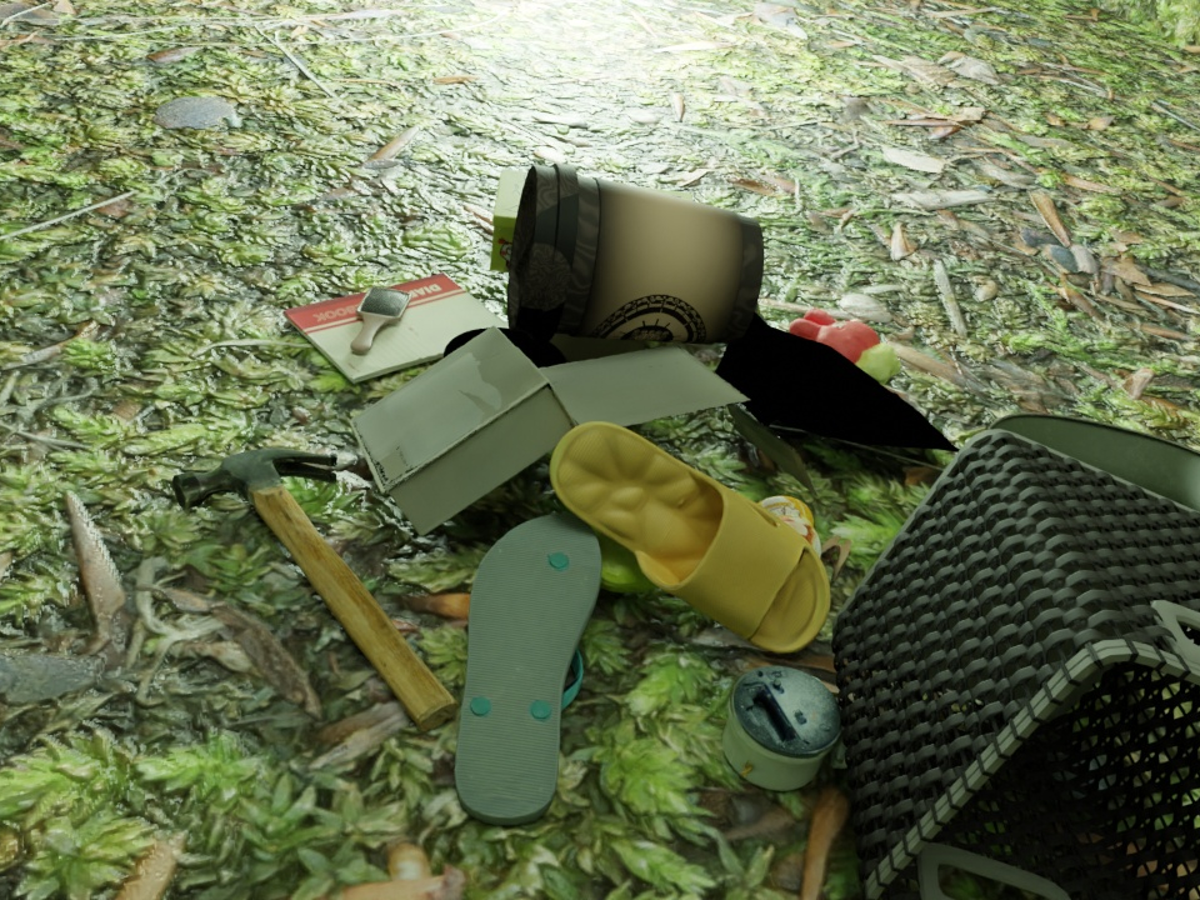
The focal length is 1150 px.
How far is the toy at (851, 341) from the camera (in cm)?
132.5
